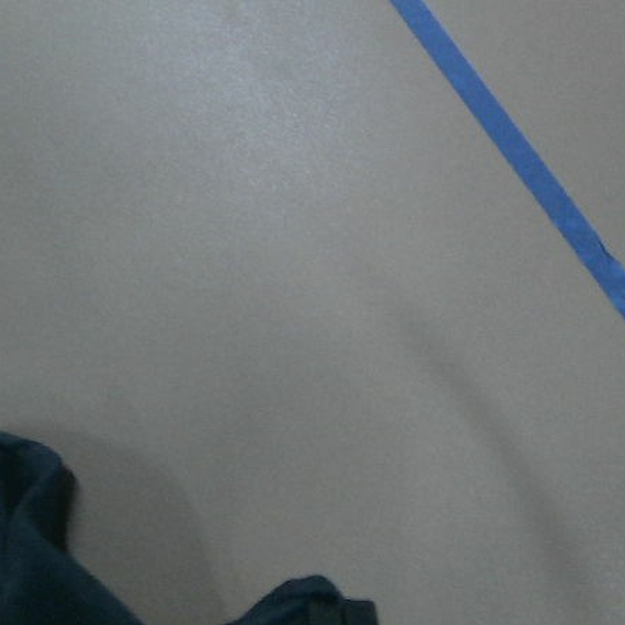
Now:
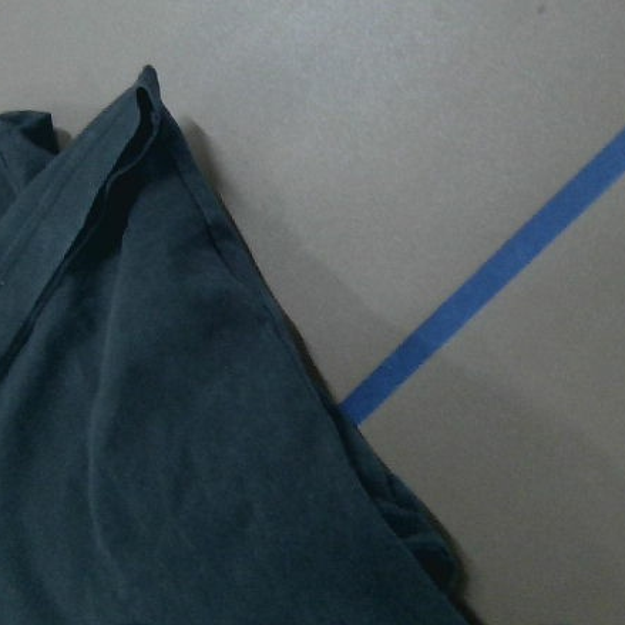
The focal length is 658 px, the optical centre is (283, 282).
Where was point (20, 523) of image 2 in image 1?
out of view
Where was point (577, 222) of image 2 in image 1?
out of view
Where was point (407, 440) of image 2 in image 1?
out of view
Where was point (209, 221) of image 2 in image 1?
out of view
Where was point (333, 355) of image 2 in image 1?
out of view
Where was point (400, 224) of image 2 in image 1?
out of view
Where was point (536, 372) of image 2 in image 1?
out of view
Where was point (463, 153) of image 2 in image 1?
out of view
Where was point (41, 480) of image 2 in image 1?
out of view
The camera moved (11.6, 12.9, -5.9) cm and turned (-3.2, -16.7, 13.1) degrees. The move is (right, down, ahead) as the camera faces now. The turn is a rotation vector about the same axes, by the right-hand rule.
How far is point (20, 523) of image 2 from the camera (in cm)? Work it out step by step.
In image 1: out of view, so can't triangulate
Depth by eye ≈ 26.7 cm
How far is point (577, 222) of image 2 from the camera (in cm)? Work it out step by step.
In image 1: out of view, so can't triangulate
Depth by eye ≈ 20.7 cm
